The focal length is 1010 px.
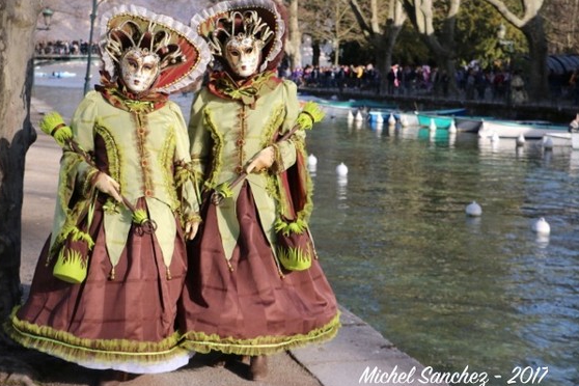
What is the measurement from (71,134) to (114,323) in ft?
3.19

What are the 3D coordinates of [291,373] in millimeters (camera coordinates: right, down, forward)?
(8, 911, 5097)

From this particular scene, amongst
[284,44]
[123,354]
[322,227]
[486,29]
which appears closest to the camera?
[123,354]

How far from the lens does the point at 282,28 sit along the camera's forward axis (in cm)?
536

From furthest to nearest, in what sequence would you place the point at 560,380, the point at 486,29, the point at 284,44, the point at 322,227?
the point at 486,29
the point at 322,227
the point at 560,380
the point at 284,44

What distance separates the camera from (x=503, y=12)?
30578 mm

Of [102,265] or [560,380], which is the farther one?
[560,380]

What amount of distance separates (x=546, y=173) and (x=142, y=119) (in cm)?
1541

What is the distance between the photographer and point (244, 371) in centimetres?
508

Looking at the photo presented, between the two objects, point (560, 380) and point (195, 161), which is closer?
point (195, 161)

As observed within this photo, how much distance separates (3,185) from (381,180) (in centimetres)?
1284

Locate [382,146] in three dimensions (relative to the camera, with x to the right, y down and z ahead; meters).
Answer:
(2.27, -1.13, 24.67)

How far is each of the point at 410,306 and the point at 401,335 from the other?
925 millimetres

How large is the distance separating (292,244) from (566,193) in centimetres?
1230

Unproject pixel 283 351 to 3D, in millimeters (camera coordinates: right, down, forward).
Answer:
(-30, 825, 5249)

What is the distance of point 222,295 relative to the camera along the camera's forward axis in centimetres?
482

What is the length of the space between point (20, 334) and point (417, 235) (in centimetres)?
785

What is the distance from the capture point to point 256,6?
5.34m

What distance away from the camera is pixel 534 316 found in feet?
27.4

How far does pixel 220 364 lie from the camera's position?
17.0 ft

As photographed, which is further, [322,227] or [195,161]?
[322,227]

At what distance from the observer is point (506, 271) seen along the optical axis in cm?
1008

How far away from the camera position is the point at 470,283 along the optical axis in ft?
31.1
